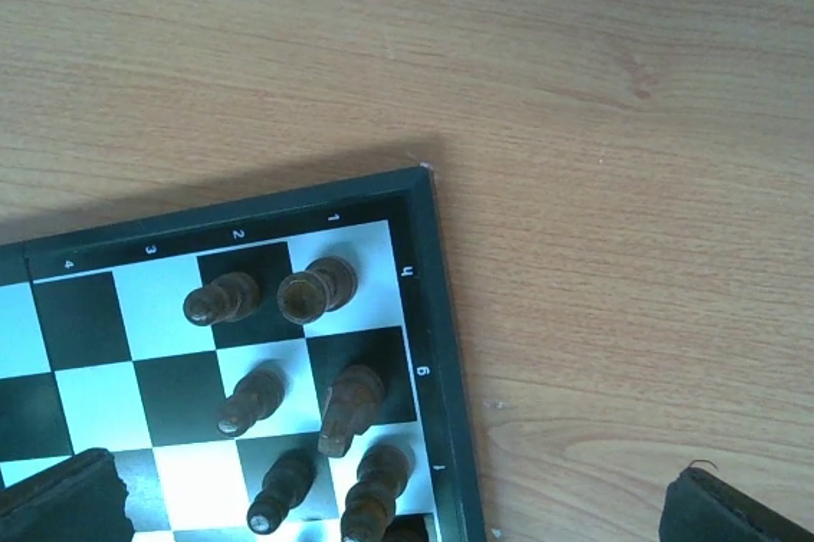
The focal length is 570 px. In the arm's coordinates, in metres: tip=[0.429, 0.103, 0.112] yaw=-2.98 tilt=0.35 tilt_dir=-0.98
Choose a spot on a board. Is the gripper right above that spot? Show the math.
Board: at (66, 351)
Going straight down, the gripper lands at: (439, 366)
Gap right in the picture: about -0.130 m
Gap up in the picture: about 0.000 m
Picture right, in the arm's axes = (cos(yaw), sin(yaw)) = (cos(-2.98), sin(-2.98)) = (-0.987, -0.161)
Picture up, in the arm's axes = (-sin(yaw), cos(yaw)) = (0.161, -0.987)
Move = gap right * picture right + gap up * picture up = -0.130 * (-0.987, -0.161) + 0.000 * (0.161, -0.987) = (0.128, 0.021) m
Goal = tip + move = (0.429, 0.103) + (0.128, 0.021) = (0.557, 0.124) m
Distance to move = sqrt(0.128^2 + 0.021^2) = 0.130 m
Lined up (within 0.02 m)? 0.130 >= 0.02, so no
